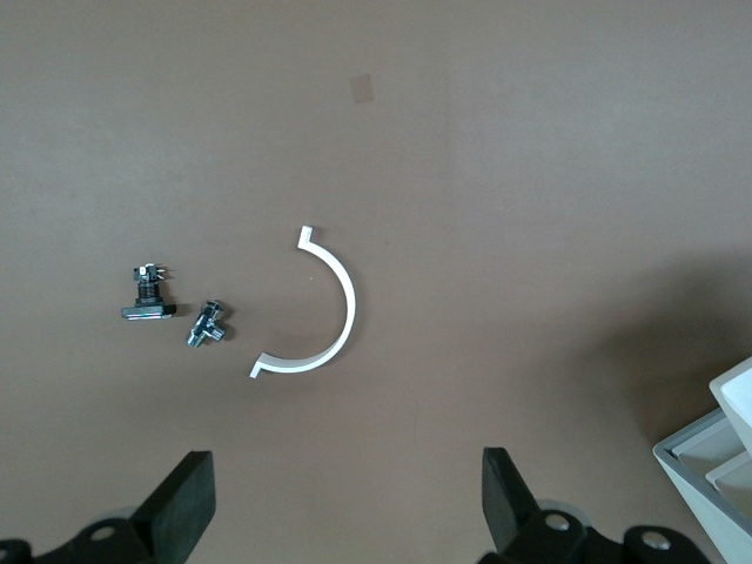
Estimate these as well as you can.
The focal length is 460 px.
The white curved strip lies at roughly 0.55 metres from the camera.
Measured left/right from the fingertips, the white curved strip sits 0.12 metres left.
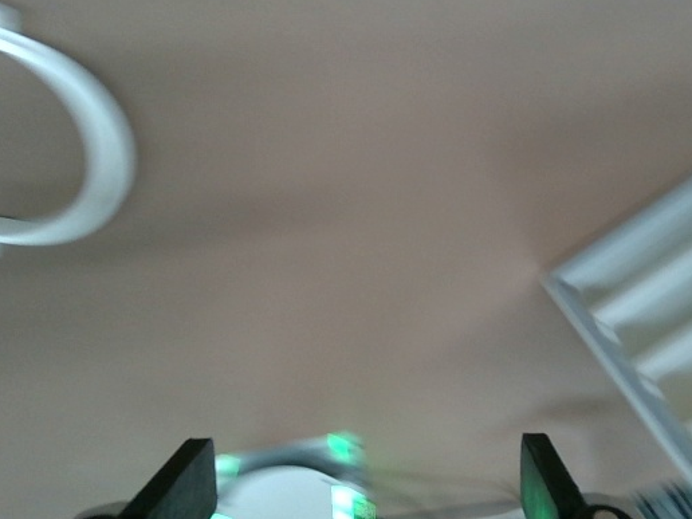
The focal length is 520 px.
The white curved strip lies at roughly 0.39 metres from the camera.
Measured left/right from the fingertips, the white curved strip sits 0.22 metres left.
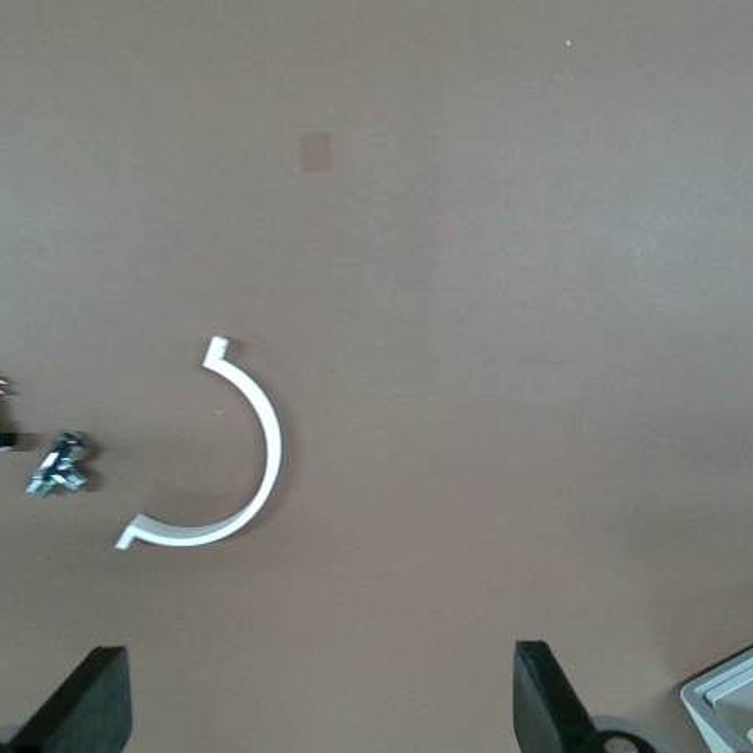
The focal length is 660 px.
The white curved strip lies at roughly 0.54 metres from the camera.
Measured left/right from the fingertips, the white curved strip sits 0.17 metres left.
